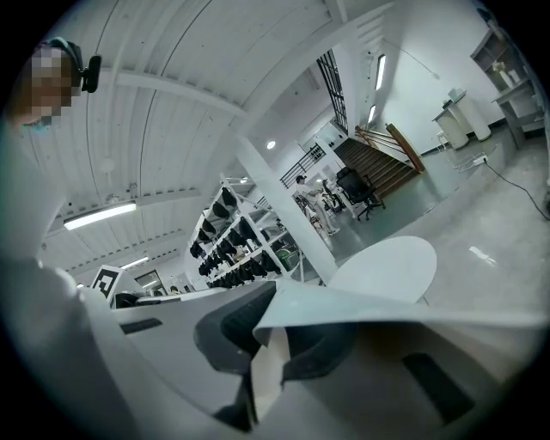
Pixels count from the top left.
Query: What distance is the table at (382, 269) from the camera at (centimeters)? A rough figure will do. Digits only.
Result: 45
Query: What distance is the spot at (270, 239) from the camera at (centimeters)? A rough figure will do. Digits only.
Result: 151
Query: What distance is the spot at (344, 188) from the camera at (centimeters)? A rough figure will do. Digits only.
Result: 262
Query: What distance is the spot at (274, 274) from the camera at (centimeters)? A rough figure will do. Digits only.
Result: 163
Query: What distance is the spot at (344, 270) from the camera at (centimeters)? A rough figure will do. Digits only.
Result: 65
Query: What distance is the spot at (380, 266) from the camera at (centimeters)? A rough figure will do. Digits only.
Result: 47
